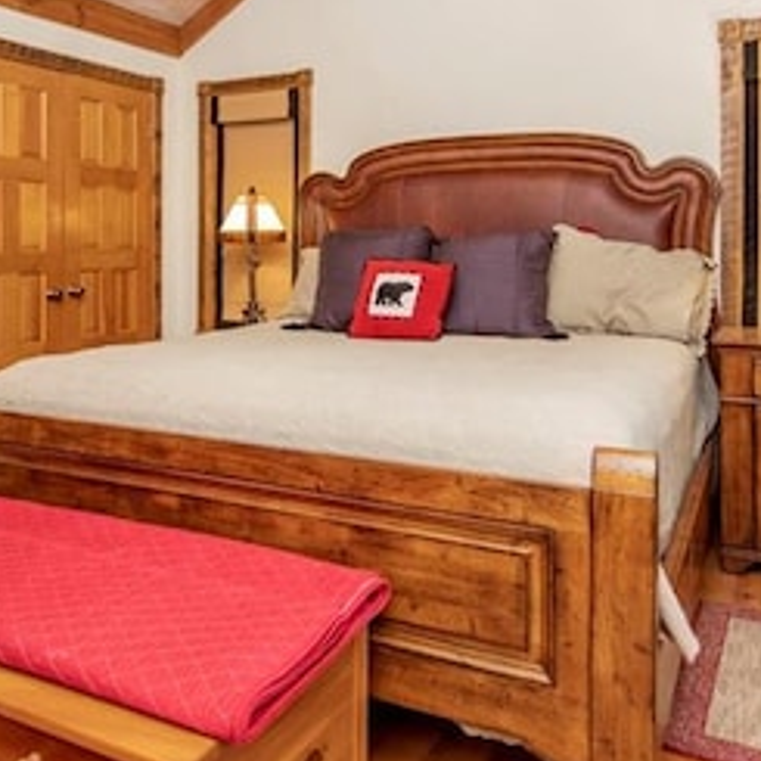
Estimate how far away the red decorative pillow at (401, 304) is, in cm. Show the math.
Edges: (354, 301), (450, 300)
Physical size ≈ 34.9 cm
Size in the image = √((450 − 354)² + (301 − 300)²) = 96 px
Focal length ≈ 840 px
Distance = focal length × physical size ÷ size in the image = 840 × 34.9 ÷ 96 = 305.4 cm
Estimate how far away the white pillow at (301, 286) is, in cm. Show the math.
Edges: (317, 246), (292, 326)
Physical size ≈ 36.6 cm
Size in the image = √((317 − 292)² + (326 − 246)²) = 84 px
Distance = focal length × physical size ÷ size in the image = 840 × 36.6 ÷ 84 = 366.0 cm
